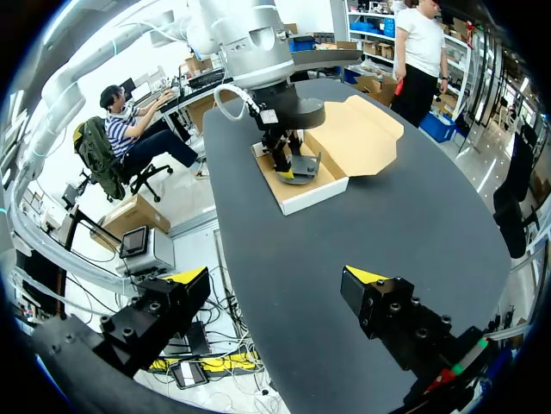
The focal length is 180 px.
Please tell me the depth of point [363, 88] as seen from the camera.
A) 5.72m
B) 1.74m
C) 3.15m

B

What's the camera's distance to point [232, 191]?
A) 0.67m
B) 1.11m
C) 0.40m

C

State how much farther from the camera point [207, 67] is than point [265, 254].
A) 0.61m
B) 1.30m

B

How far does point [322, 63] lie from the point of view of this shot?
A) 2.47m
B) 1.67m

B

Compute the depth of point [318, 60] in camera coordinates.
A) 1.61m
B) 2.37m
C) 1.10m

A

